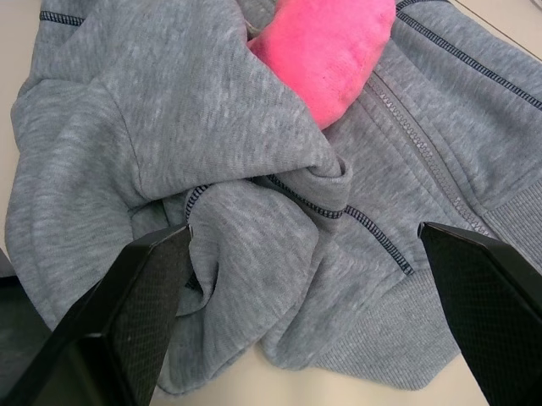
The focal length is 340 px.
> Quick one: depth of the pink plush toy seen at (326, 52) (millimetres)? Roughly is fine. Spell it out.
One hundred sixty-three millimetres.
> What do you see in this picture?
A crumpled grey zip-up garment with dark stitching lies on a pale surface, with a bright pink plush object partly tucked into it and my two black gripper fingers at the lower edges.
> Tell me how far into the scene the point at (463, 32) sits, measured from the camera. Answer in millimetres. Roughly is fine. Spell it out.
Two hundred twelve millimetres.
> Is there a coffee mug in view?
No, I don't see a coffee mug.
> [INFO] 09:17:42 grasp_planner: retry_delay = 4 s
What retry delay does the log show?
4 s
